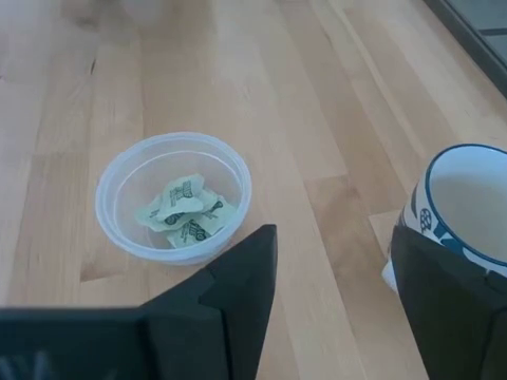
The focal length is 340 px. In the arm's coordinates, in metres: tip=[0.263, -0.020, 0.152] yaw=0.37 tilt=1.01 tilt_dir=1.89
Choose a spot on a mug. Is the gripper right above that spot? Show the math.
Mug: at (485, 206)
Spot straight below the gripper: (296, 356)
Error right in the picture ≈ 0.126 m
Error up in the picture ≈ 0.085 m
Picture right, in the arm's axes = (cos(yaw), sin(yaw)) = (cos(0.37), sin(0.37)) = (0.932, 0.362)
Picture up, in the arm's axes = (-sin(yaw), cos(yaw)) = (-0.362, 0.932)
Move = error right × picture right + error up × picture up = 0.126 × (0.932, 0.362) + 0.085 × (-0.362, 0.932) = (0.087, 0.125) m
New position = tip + move = (0.263, -0.020) + (0.087, 0.125) = (0.350, 0.105) m
Length of the move = √(0.087² + 0.125²) = 0.152 m
Lined up (within 0.02 m)? 0.152 ≥ 0.02, so no
